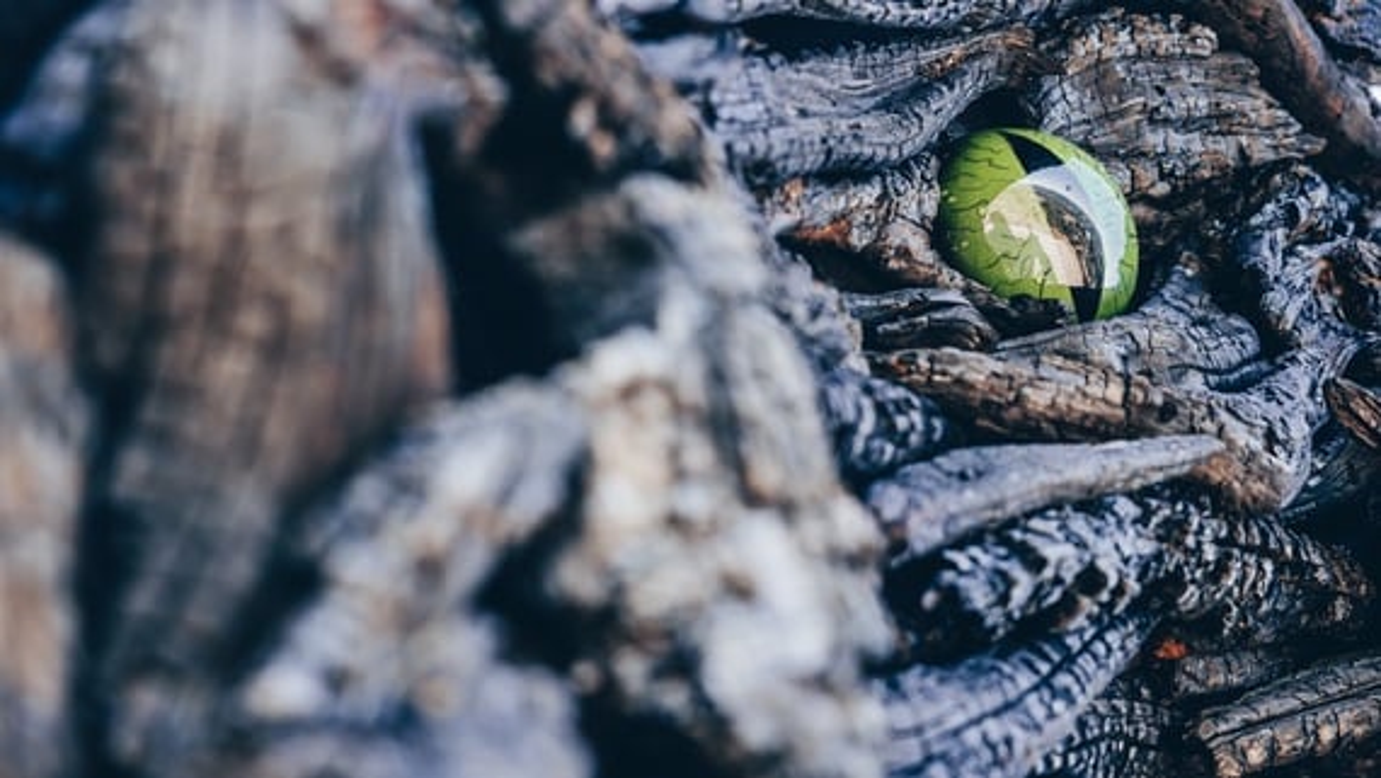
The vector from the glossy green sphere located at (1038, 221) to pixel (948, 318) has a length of 1.4 inches.
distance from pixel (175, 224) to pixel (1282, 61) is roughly 13.2 inches
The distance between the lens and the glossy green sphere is 17.6 inches.
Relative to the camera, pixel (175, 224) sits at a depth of 10.7 inches.
